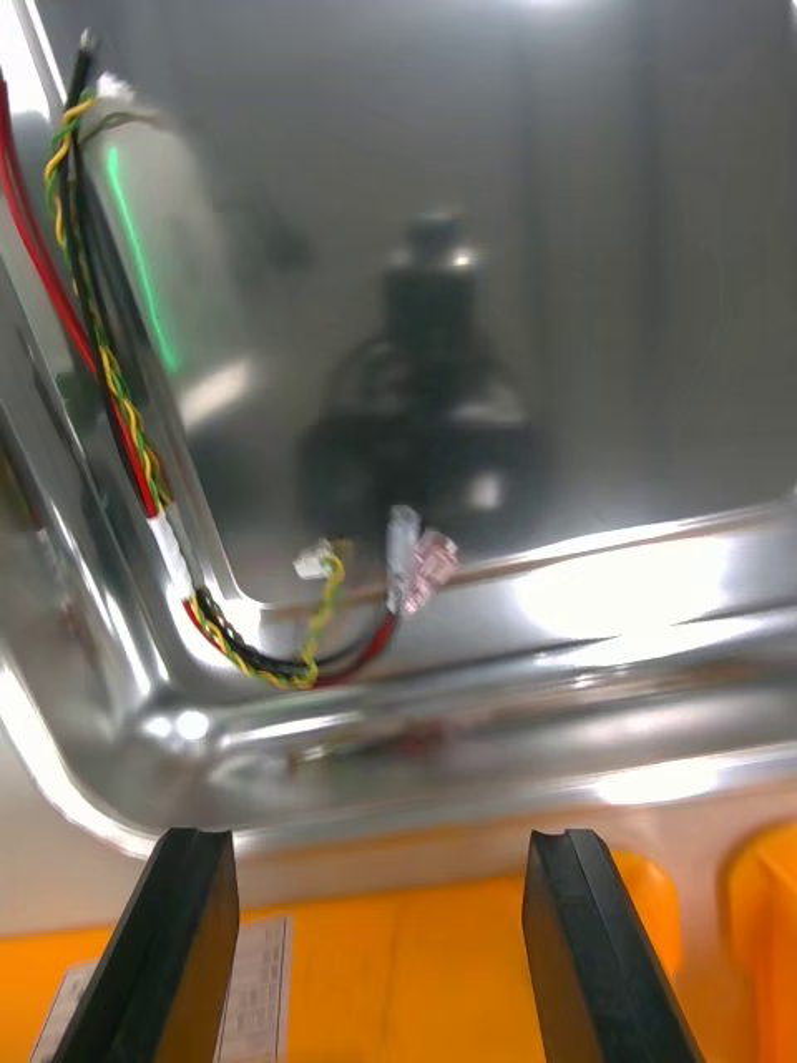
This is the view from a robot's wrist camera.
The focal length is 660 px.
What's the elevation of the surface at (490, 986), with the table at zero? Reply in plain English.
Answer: Measured up from the table, the surface at (490, 986) is at 3.4cm.
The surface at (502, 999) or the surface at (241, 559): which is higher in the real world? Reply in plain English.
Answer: The one that's higher is the surface at (502, 999).
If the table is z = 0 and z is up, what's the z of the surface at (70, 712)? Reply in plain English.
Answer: The surface at (70, 712) is 2.2cm above the table.
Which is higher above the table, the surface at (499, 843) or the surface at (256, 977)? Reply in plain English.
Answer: Of the surface at (499, 843) and the surface at (256, 977), the surface at (256, 977) is higher.
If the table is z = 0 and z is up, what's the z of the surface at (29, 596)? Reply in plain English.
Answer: Relative to the table, the height of the surface at (29, 596) is 2.0cm.
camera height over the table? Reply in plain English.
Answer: The lens's height over the table is 15.3cm.
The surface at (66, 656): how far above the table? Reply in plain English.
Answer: Relative to the table, the height of the surface at (66, 656) is 1.8cm.
